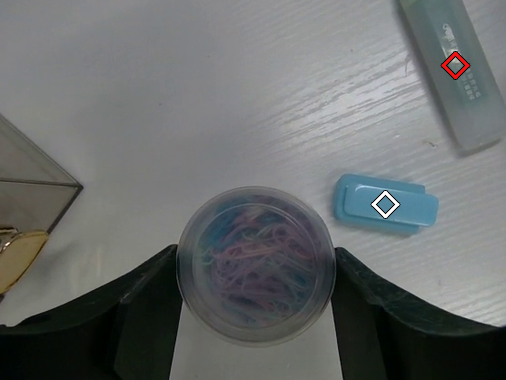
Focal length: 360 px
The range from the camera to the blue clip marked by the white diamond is 15.9 cm.
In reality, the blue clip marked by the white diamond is 2.4 cm wide.
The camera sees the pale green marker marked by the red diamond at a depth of 16.0 cm.
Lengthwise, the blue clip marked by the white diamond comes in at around 4.6 cm.
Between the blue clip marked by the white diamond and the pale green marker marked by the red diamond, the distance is 7.1 cm.
